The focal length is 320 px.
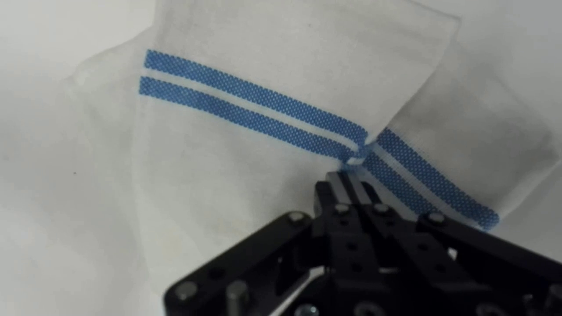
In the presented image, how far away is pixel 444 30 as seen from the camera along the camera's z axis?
175 mm

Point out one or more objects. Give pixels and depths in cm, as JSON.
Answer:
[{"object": "towel", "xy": [272, 48], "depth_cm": 18.3}]

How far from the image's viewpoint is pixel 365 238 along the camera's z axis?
0.104m

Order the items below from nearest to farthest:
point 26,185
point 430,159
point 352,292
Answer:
point 352,292, point 430,159, point 26,185

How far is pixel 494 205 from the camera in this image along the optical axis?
0.589 ft

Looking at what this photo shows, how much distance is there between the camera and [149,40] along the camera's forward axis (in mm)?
199

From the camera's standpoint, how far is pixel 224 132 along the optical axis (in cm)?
19.3

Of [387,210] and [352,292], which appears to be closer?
[352,292]

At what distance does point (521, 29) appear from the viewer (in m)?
0.178

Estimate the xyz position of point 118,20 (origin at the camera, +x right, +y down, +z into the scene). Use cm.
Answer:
(-10.3, -8.7, 20.3)

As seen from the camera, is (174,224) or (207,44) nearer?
(207,44)

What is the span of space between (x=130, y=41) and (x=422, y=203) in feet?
0.661

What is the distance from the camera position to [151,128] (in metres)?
0.201

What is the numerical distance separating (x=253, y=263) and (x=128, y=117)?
0.158m

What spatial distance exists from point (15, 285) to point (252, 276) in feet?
0.847

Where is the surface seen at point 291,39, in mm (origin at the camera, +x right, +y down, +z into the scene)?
(6, -67, 181)

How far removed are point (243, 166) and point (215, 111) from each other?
0.121ft

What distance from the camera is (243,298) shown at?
8.7cm
